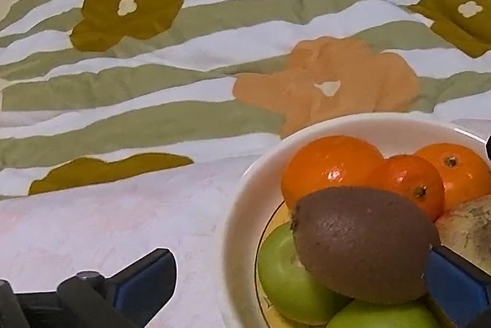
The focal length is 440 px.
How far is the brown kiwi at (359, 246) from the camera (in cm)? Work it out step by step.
Physical span ≈ 4.3 cm
Edges: (347, 296), (375, 189)
Span in the image = √((375 - 347)² + (296 - 189)²) = 111 px
Distance = focal length · physical span / span in the image = 440 · 4.3 / 111 = 17.0 cm
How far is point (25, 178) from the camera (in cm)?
56.3
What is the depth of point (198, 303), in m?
0.23
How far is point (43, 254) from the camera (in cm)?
25.2
